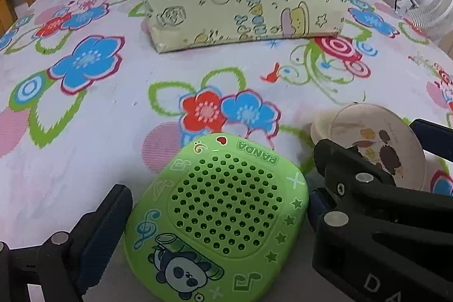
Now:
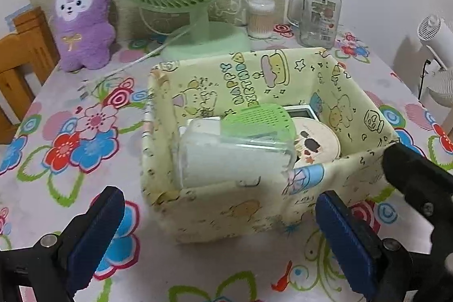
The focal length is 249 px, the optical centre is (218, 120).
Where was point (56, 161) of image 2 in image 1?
[46, 32]
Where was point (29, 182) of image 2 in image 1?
[16, 52]
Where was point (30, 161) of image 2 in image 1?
[19, 40]
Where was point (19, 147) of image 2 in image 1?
[9, 37]
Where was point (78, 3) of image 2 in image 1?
out of view
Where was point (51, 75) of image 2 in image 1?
out of view
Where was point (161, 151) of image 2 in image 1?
out of view
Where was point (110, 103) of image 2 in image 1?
out of view
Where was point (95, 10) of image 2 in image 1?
out of view
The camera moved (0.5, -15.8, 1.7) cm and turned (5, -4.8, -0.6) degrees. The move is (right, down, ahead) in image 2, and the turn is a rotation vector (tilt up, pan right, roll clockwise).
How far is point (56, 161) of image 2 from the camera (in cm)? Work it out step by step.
In image 1: (46, 32)
Lens distortion: too large to triangulate
Depth by eye: about 28.4 cm
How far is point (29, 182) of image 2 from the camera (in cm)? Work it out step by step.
In image 1: (16, 52)
Lens distortion: too large to triangulate
Depth by eye: about 25.7 cm
